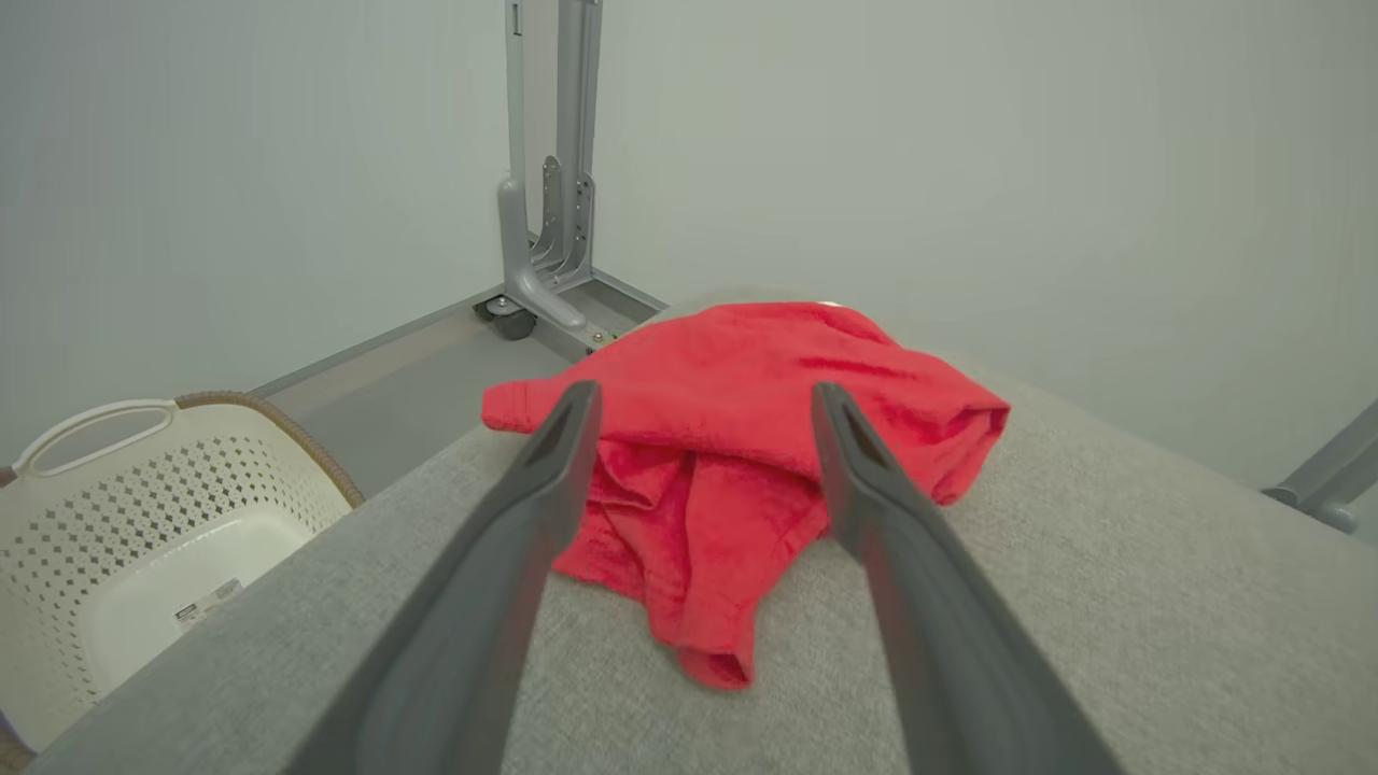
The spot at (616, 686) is 0.0 centimetres above the table.
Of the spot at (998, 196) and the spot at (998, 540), the spot at (998, 540) is lower.
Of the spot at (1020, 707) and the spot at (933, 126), the spot at (1020, 707) is higher.
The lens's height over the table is 18.1 centimetres.
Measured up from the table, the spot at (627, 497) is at 3.0 centimetres.
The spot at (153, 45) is 10.8 centimetres above the table.
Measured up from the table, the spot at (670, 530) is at 2.6 centimetres.
